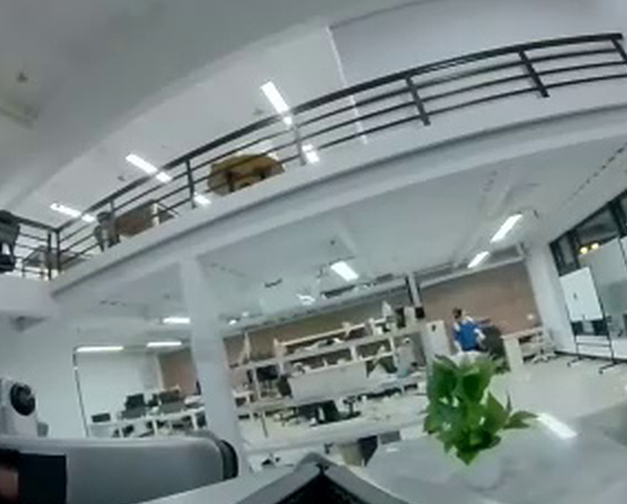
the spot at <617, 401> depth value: 261 centimetres
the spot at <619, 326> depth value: 412 centimetres
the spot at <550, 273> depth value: 543 centimetres
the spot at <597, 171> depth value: 369 centimetres
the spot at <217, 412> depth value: 288 centimetres
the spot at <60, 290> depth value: 372 centimetres
